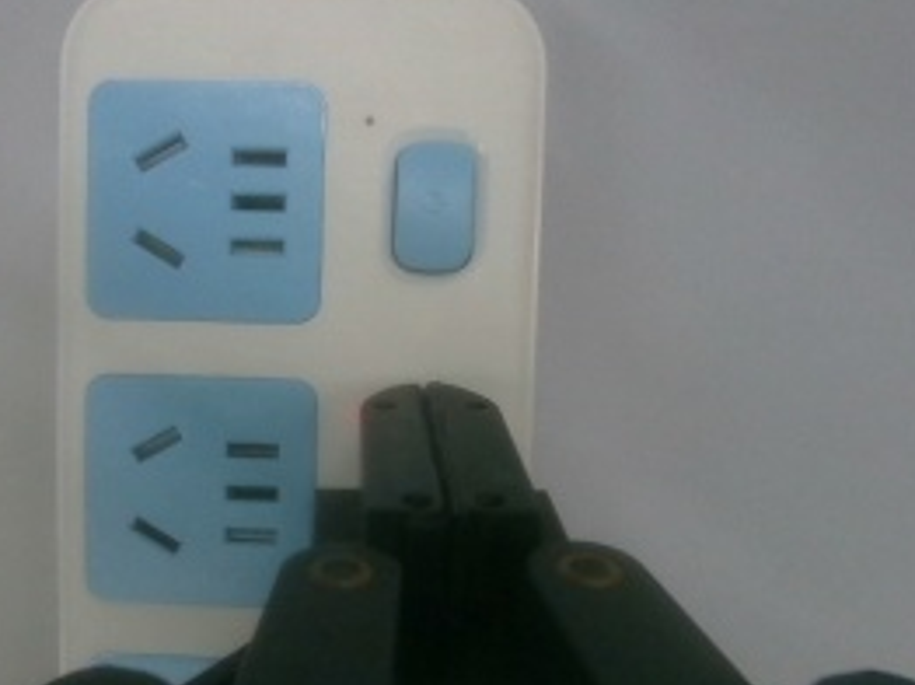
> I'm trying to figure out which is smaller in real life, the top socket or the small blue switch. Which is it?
The small blue switch
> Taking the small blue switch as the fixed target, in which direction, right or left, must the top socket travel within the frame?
Right
